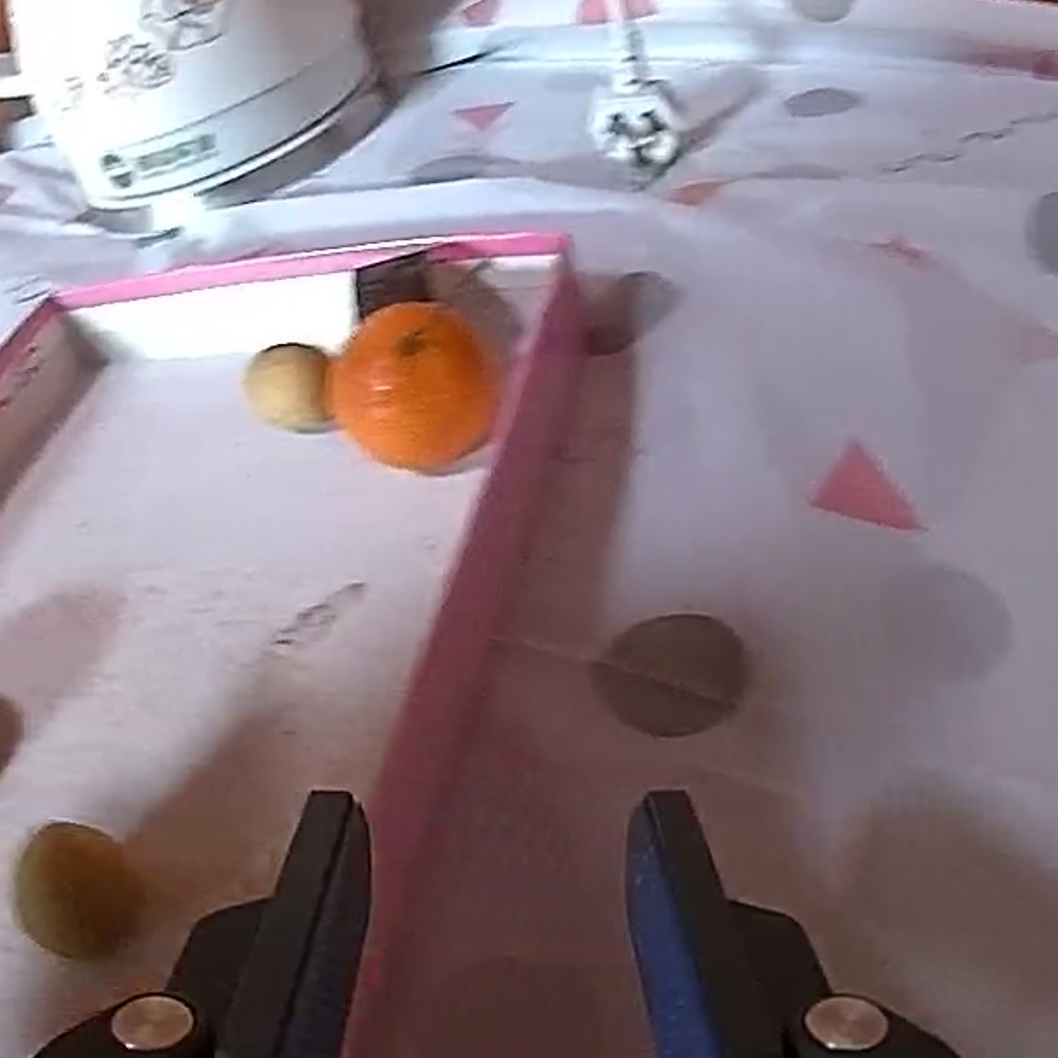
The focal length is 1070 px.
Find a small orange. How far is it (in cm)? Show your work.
Location: (417, 386)
Endpoints: (413, 303), (413, 469)
Apparent size = 469 - 303 = 166 px
Physical size: about 3.9 cm
Distance = focal length * physical size / apparent size = 1070 * 3.9 / 166 = 25.1 cm
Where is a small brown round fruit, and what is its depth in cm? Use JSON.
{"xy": [71, 894], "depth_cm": 17.6}
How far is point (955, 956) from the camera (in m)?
0.155
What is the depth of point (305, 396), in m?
0.272
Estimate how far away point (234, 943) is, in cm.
9.0
